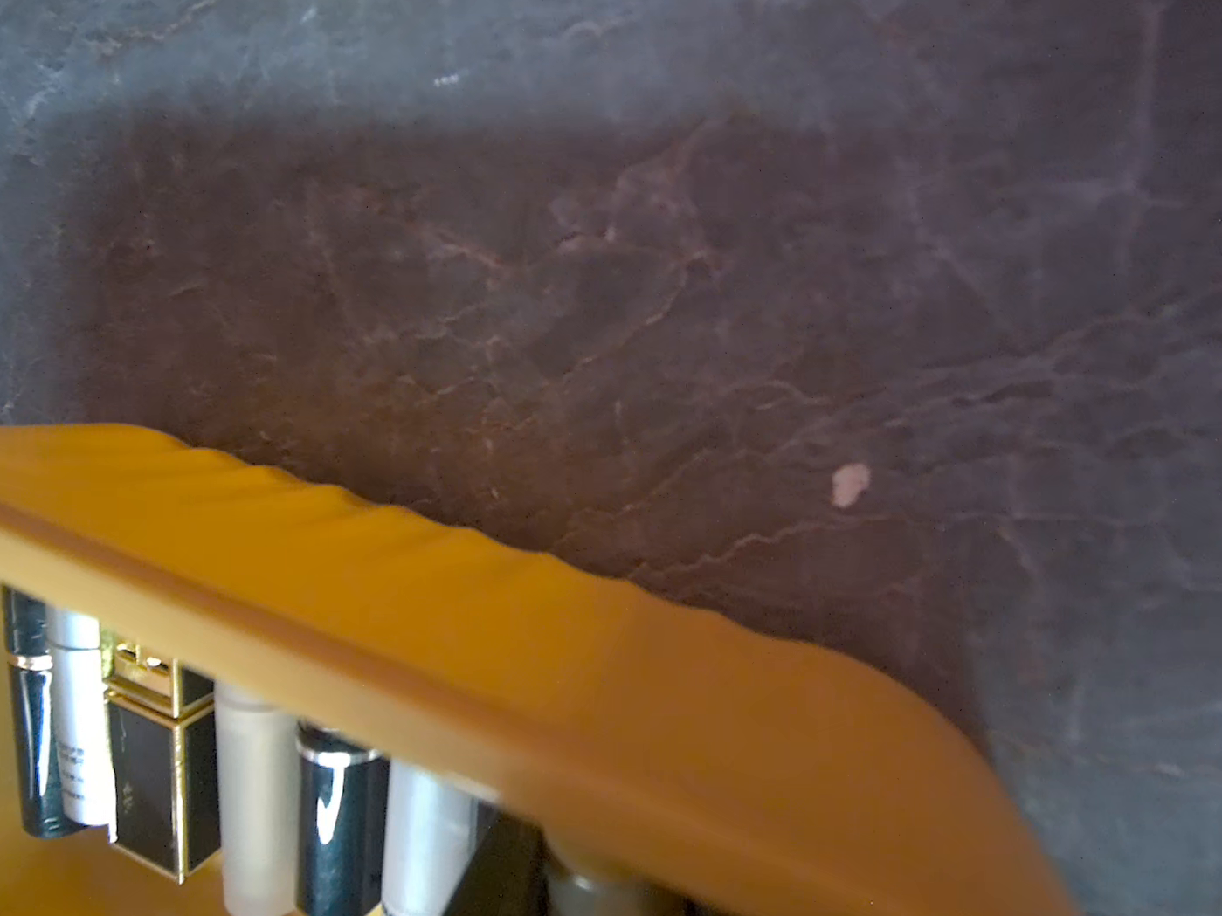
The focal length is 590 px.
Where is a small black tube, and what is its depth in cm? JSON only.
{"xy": [345, 773], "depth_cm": 11.4}
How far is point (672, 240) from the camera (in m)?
0.10
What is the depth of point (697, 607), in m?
0.11
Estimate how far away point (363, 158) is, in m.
0.12
